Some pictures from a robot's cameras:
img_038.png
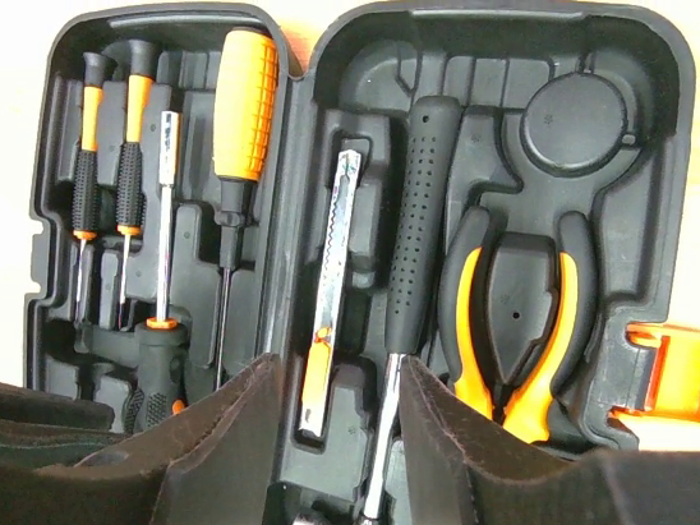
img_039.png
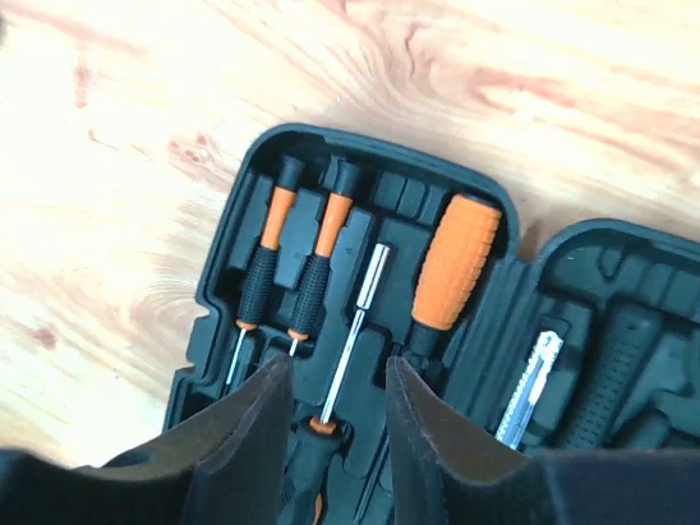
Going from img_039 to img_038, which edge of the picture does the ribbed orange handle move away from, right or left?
right
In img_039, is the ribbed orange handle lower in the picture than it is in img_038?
yes
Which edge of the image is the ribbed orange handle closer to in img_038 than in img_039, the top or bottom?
top
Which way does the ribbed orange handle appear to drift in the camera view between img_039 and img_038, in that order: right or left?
left
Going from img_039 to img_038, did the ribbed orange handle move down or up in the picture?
up
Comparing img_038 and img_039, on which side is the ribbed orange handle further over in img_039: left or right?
right
